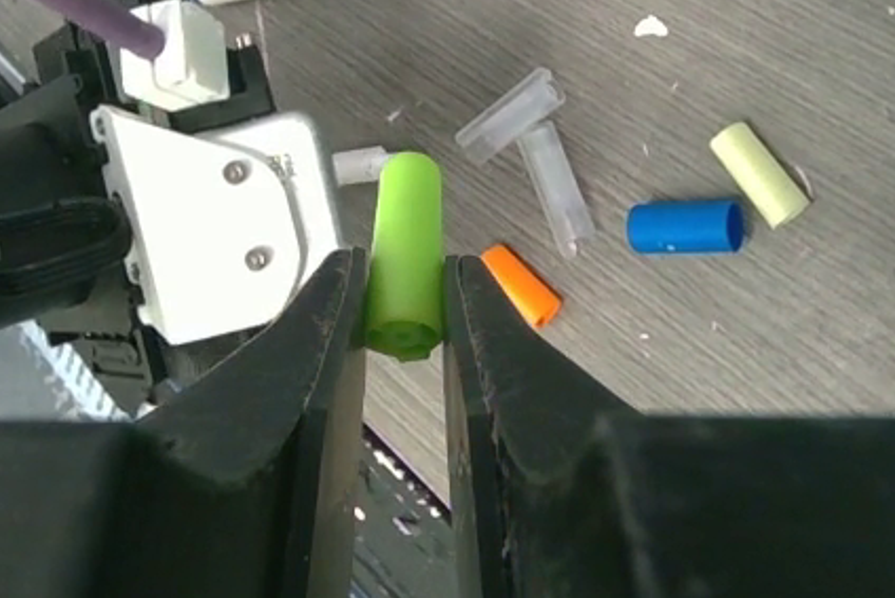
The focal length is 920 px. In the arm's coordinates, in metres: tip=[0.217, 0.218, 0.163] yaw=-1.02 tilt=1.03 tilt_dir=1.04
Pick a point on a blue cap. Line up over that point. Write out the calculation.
Blue cap: pixel (695, 227)
Where the gripper would land: (708, 220)
Gap right in the picture ~ -0.005 m
Gap up in the picture ~ -0.002 m
Picture right, in the arm's axes = (cos(yaw), sin(yaw)) = (cos(-1.02), sin(-1.02)) = (0.523, -0.852)
Picture up, in the arm's axes = (-sin(yaw), cos(yaw)) = (0.852, 0.523)
Move = gap right * picture right + gap up * picture up = -0.005 * (0.523, -0.852) + (-0.002) * (0.852, 0.523) = (-0.004, 0.003) m
Goal = tip + move = (0.217, 0.218) + (-0.004, 0.003) = (0.213, 0.221) m
Length of the move = sqrt((-0.004)**2 + 0.003**2) = 0.005 m
Lined up before the move (within 0.02 m)? 0.005 < 0.02, so yes
